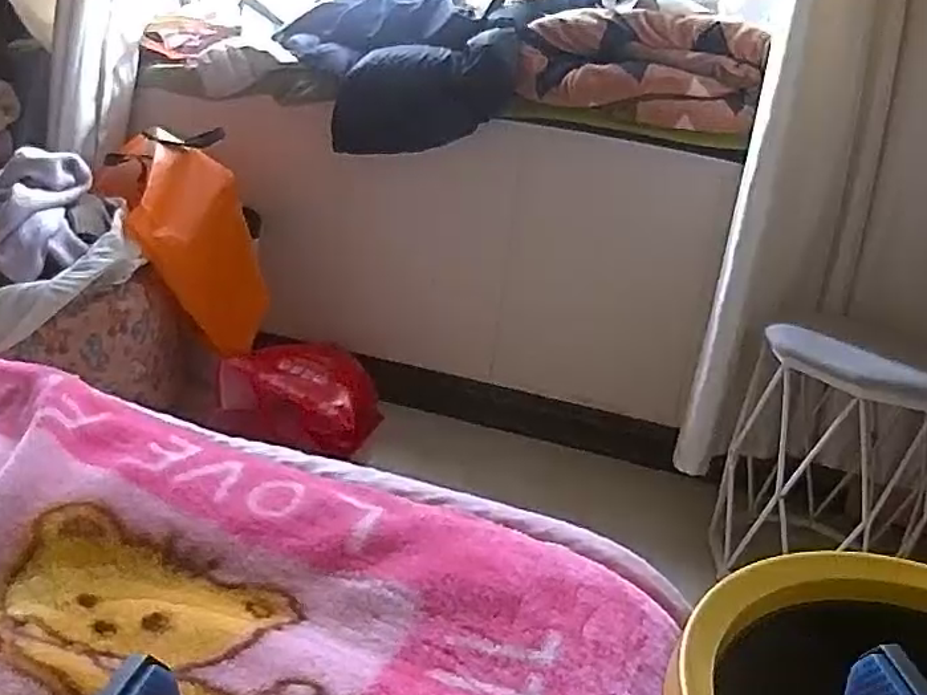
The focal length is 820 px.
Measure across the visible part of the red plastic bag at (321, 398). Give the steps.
Actual size ≈ 34.0 cm
Edges: (217, 378), (378, 410)
Apparent size = √((378 - 217)² + (410 - 378)²) = 164 px
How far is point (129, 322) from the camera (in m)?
1.40
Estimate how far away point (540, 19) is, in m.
1.47
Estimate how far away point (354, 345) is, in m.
1.79
